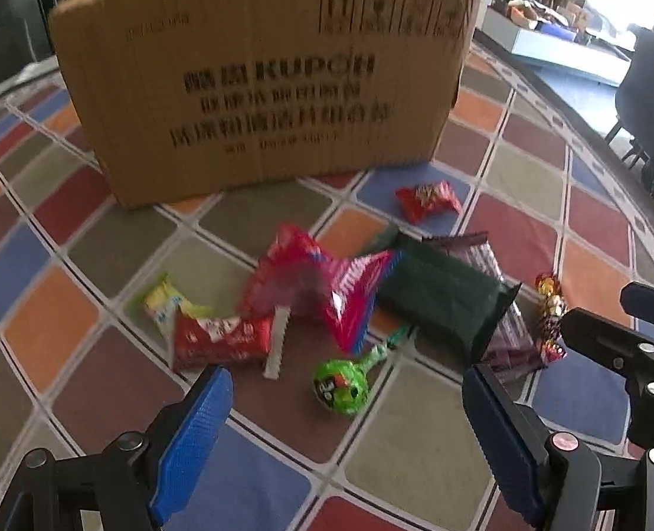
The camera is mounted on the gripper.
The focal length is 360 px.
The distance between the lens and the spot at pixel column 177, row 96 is 17 centimeters.
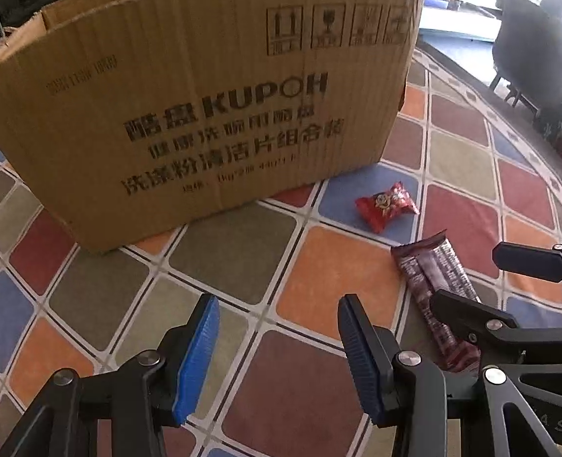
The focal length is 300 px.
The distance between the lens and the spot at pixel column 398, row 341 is 16 centimeters.
